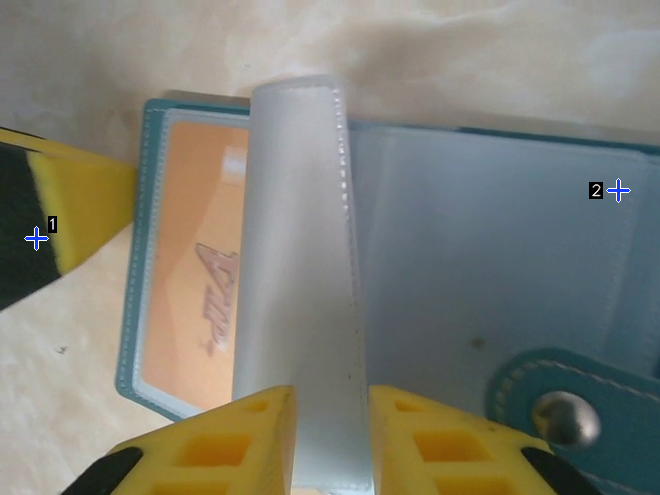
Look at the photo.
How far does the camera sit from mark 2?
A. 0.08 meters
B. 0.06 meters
A
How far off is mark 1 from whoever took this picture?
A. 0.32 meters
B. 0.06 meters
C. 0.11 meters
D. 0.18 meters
C
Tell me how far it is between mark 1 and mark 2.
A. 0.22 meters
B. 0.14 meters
B
